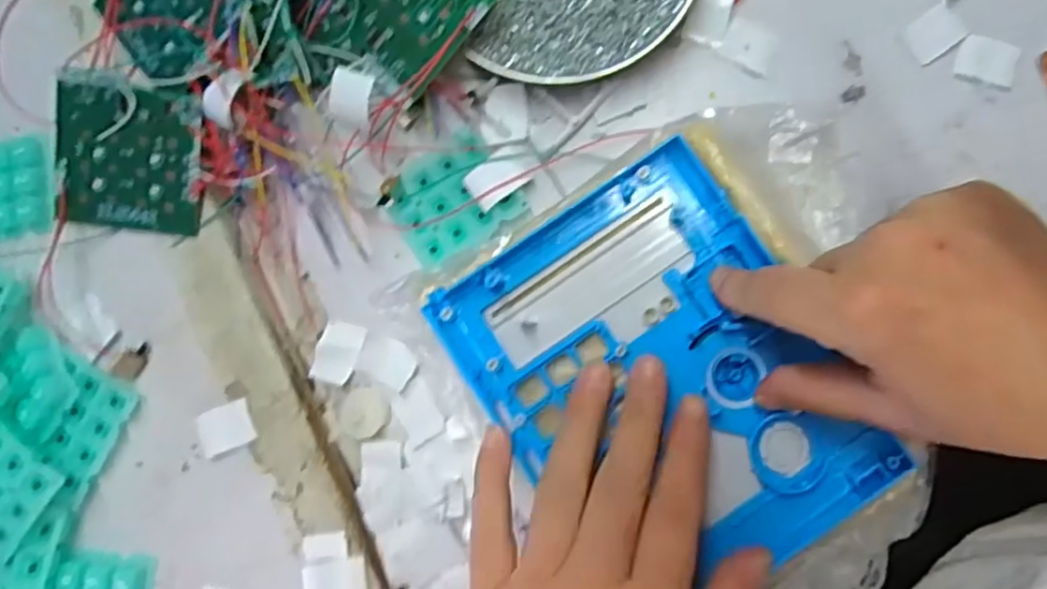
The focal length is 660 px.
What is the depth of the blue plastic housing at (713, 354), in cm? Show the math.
Edges: (547, 220), (788, 563)
Real span ≈ 17.5 cm
Span in the image = sqrt((788 - 547)^2 + (563 - 220)^2) = 419 px
Distance from the camera = focal length * real span / span in the image = 660 * 17.5 / 419 = 27.6 cm
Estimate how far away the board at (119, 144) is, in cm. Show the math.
Edges: (111, 77), (112, 228)
Real span ≈ 7.2 cm
Span in the image = sqrt((112 - 111)^2 + (228 - 77)^2) = 151 px
Distance from the camera = focal length * real span / span in the image = 660 * 7.2 / 151 = 31.5 cm
